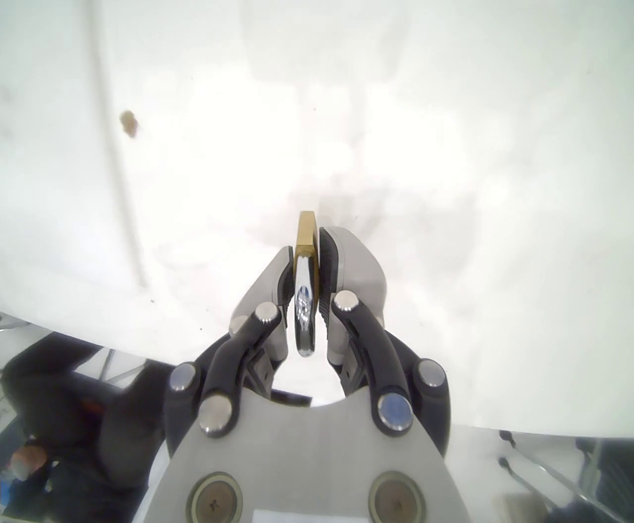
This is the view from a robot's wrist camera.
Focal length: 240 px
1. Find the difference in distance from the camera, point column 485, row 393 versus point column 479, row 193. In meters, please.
0.085
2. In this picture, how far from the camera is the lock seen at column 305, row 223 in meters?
0.116
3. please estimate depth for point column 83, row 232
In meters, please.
0.175
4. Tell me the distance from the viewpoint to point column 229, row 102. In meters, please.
0.117
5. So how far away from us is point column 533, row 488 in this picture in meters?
1.574
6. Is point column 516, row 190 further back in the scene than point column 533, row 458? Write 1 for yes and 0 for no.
0
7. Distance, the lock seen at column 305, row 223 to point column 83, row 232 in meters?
0.182
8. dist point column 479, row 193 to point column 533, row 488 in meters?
2.865
